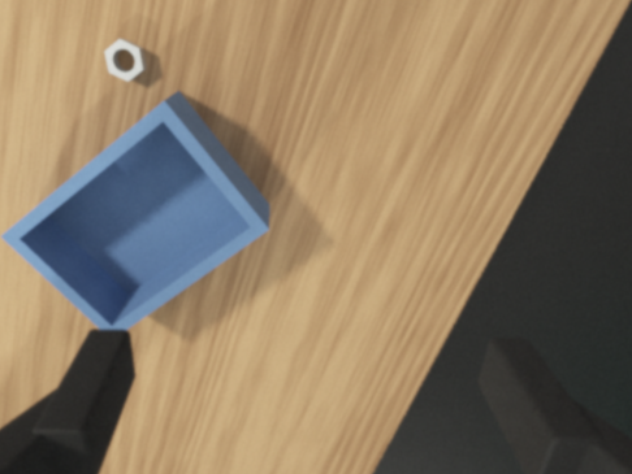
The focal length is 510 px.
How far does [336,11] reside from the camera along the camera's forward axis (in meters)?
0.29

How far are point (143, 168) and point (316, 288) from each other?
142 millimetres

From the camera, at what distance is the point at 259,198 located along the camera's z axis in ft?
1.04

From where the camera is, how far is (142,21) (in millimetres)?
286

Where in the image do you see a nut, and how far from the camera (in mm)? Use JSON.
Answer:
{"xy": [115, 64], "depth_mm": 285}

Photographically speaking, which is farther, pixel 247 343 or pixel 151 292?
pixel 247 343

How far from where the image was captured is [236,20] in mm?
290

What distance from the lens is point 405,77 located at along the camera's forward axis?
309mm

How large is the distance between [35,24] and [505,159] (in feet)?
0.96

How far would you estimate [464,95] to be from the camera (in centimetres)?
31.6

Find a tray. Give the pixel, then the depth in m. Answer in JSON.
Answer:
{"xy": [143, 218], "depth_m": 0.326}

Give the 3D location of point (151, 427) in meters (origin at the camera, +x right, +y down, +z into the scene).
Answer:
(-0.134, 0.155, 0.396)

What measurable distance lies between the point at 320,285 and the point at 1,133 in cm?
22.5

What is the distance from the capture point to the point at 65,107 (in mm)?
299

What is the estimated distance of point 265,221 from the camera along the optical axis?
29.6 centimetres

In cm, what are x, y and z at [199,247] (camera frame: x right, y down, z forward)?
(-7.6, 0.7, 32.6)

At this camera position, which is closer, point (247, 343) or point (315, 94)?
point (315, 94)

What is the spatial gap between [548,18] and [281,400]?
1.031ft
